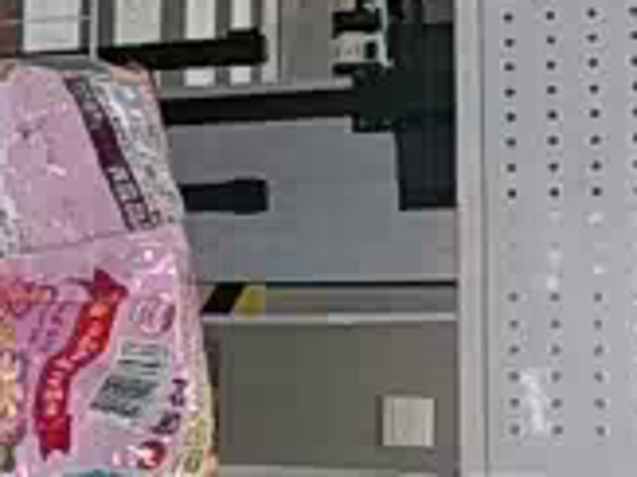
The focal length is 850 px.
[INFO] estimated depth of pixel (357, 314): 2.01 m
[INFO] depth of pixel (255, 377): 2.21 m
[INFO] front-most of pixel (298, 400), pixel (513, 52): Pixel (513, 52)
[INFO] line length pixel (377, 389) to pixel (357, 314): 0.25 m
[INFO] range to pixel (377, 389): 2.14 m
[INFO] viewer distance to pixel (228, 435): 2.20 m
